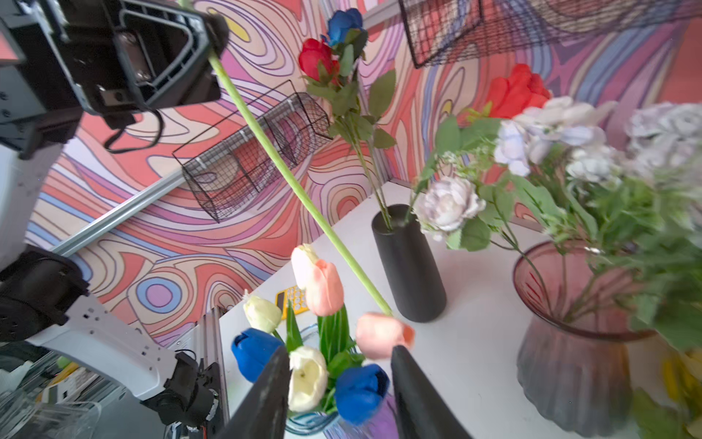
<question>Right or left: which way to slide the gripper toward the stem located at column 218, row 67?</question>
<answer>Left.</answer>
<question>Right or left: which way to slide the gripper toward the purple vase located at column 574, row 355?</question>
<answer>Right.</answer>
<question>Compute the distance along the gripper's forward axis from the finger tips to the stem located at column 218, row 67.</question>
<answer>About 131 mm.</answer>
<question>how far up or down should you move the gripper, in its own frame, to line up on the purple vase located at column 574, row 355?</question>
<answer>Down: 134 mm.</answer>
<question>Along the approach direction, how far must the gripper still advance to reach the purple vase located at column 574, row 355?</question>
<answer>About 100 mm.</answer>
